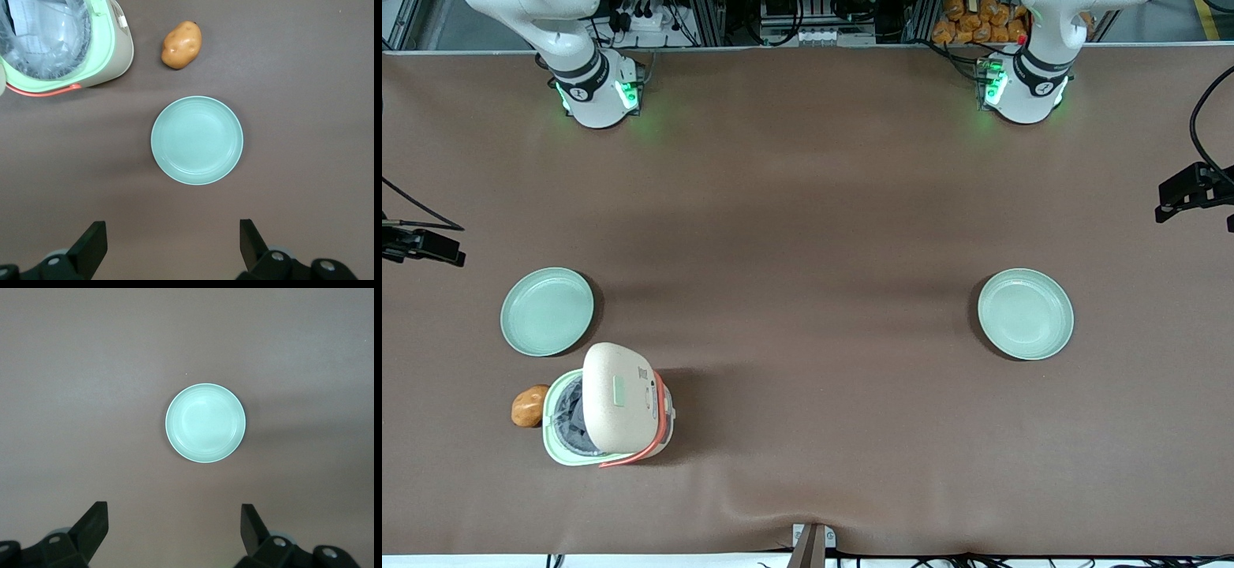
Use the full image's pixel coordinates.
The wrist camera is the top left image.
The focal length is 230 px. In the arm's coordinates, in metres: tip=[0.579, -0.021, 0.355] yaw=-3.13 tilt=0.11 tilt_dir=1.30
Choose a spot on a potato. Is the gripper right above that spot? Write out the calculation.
Potato: pixel (181, 46)
Where the gripper would land: (190, 126)
Offset right in the image ≈ -0.011 m
Offset up in the image ≈ 0.161 m
Image right, in the arm's axes = (cos(yaw), sin(yaw)) = (cos(-3.13), sin(-3.13)) = (-1.000, -0.012)
Image up, in the arm's axes = (-sin(yaw), cos(yaw)) = (0.012, -1.000)
Move = offset right × image right + offset up × image up = -0.011 × (-1.000, -0.012) + 0.161 × (0.012, -1.000) = (0.013, -0.161) m
Goal = tip + move = (0.579, -0.021) + (0.013, -0.161) = (0.592, -0.182) m
Length of the move = √(0.013² + (-0.161)²) = 0.162 m
Lined up (within 0.02 m)? 0.162 ≥ 0.02, so no
